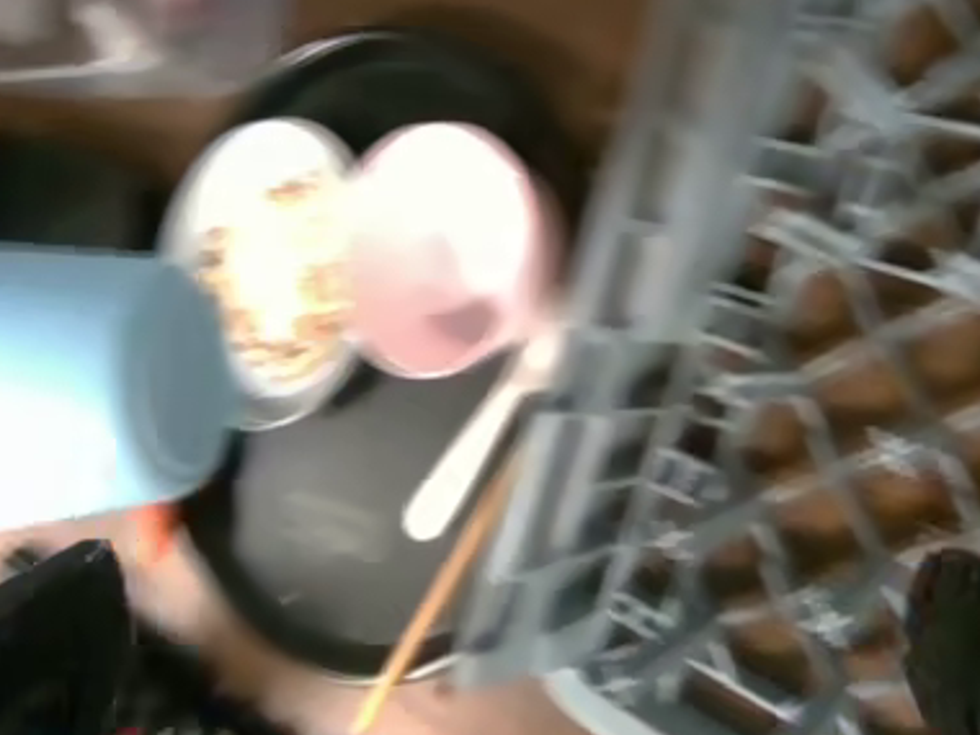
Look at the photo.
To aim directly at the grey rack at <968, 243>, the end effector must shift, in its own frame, down.
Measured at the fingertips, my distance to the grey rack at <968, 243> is 0.264 m.
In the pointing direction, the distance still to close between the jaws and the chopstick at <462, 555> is 0.243 m.
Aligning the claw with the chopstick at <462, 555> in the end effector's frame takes 0.030 m left and 0.218 m down.
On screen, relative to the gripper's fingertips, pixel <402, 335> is higher.
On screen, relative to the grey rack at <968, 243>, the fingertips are lower.
